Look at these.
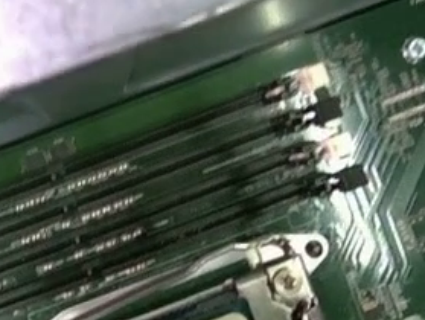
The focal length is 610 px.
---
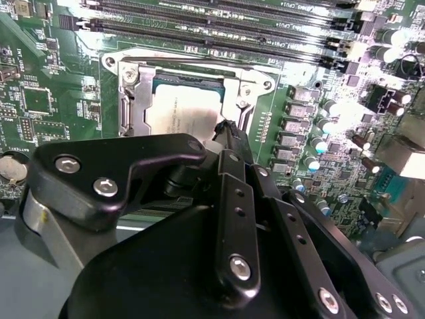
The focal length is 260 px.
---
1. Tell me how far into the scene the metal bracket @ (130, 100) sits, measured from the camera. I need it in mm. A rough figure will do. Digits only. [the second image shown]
159
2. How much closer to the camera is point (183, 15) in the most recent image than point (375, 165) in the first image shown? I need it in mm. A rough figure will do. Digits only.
60
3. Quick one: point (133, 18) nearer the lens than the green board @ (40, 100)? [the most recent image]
yes
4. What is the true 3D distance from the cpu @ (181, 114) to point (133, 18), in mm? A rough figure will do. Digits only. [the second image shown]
58
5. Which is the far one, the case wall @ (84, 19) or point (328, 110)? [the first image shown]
point (328, 110)
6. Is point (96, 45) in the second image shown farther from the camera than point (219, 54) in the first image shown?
no
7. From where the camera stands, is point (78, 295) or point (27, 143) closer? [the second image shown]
point (78, 295)
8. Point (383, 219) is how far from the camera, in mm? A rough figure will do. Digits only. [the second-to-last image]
201
